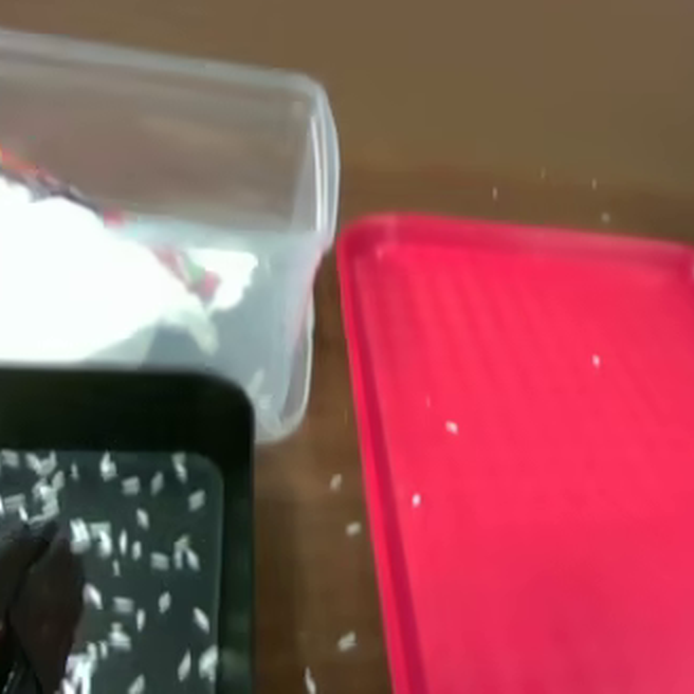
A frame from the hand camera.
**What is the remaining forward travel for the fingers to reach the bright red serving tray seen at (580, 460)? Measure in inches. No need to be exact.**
About 8 inches.

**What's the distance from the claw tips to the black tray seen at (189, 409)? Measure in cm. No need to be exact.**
20 centimetres.

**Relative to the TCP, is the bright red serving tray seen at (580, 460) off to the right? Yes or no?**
Yes

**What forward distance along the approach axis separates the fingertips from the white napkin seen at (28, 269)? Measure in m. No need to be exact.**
Around 0.22 metres to go.

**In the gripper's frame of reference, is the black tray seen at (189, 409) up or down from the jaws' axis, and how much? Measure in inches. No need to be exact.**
The gripper's vertical error to the black tray seen at (189, 409), expressed in its own frame, is 3 inches down.

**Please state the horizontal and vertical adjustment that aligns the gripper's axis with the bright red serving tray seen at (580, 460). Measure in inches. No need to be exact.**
Go 3 inches to the right and 5 inches down.

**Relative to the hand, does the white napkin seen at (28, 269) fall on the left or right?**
Left!

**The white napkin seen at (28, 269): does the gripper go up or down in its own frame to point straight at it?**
To aim directly at the white napkin seen at (28, 269), the end effector must shift, in its own frame, down.

